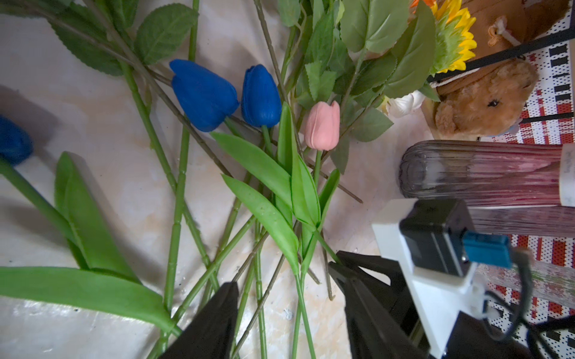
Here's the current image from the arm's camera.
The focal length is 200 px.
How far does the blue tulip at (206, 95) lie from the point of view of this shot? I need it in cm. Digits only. 12.7
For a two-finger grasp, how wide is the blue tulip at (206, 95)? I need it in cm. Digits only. 3.1
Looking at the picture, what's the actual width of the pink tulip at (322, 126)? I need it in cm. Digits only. 3.1
